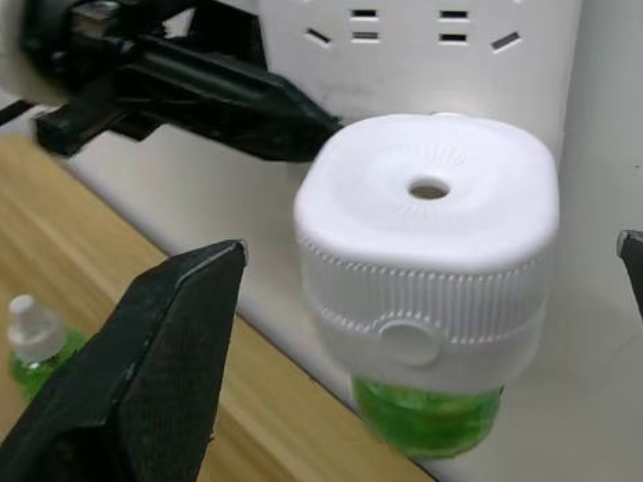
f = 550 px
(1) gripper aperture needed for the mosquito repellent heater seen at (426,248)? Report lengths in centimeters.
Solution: Approximately 5.0 centimeters
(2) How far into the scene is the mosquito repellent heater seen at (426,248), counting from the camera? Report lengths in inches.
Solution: Approximately 4.0 inches
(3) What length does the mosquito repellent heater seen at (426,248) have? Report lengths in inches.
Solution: Approximately 3.5 inches
